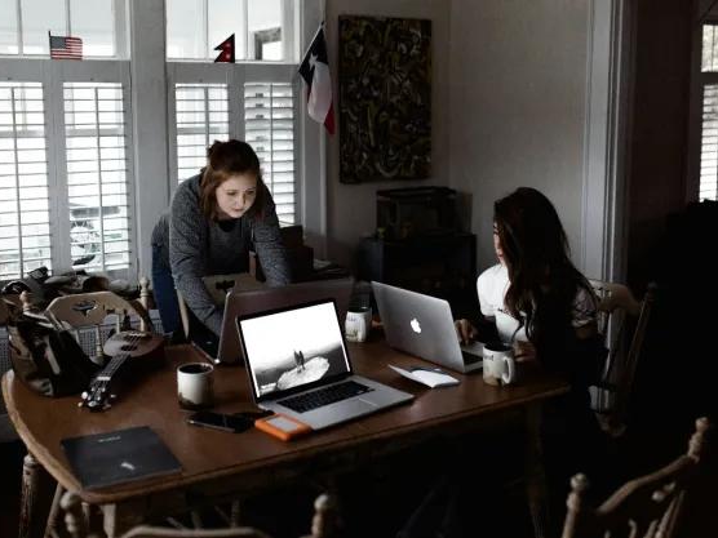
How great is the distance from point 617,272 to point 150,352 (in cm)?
254

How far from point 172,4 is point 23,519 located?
2.65 m

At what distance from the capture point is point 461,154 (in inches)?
212

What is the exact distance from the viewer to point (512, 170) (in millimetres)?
5049

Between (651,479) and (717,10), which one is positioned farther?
(717,10)

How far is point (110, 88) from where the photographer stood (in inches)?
174

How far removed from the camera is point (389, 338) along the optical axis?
3160 millimetres

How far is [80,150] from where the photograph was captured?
14.4 feet

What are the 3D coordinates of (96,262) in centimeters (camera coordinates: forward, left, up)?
(450, 126, 3)

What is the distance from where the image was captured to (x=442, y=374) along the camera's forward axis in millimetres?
2841

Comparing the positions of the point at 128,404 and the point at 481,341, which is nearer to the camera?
the point at 128,404

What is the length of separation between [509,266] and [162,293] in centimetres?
146

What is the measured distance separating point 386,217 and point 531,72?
42.3 inches

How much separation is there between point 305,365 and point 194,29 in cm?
248

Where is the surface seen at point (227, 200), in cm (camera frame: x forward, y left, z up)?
(333, 46, 24)

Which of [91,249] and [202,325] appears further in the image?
[91,249]

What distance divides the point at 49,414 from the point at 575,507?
1.45 metres

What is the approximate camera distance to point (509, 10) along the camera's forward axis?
4.94 m

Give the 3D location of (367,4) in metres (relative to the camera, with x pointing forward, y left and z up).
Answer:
(5.00, -0.04, 1.40)

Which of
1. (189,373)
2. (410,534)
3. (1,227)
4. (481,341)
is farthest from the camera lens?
(1,227)

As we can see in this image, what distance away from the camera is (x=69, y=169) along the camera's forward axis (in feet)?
14.3

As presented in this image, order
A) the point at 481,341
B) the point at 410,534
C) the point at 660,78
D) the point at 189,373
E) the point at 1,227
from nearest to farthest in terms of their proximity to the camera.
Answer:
1. the point at 410,534
2. the point at 189,373
3. the point at 481,341
4. the point at 1,227
5. the point at 660,78

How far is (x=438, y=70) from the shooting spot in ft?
17.5
